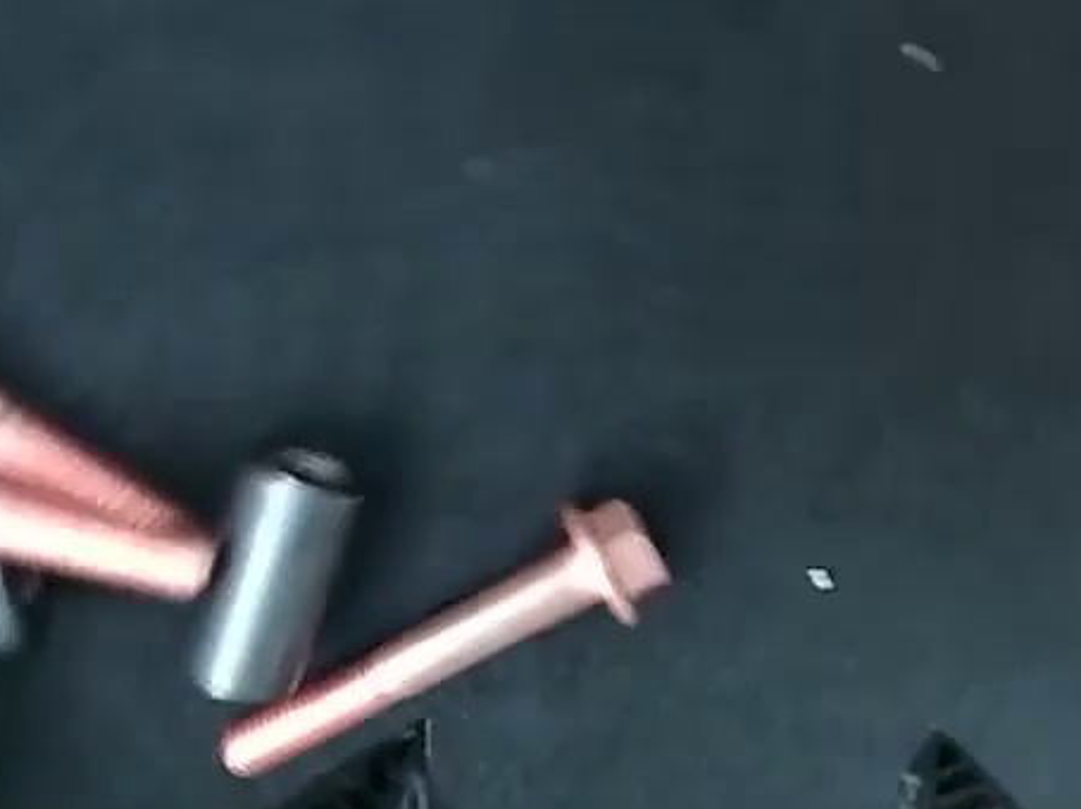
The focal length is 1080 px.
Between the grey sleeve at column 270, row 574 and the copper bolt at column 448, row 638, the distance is 0.03 meters.
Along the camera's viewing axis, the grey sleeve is 0.16 meters out.
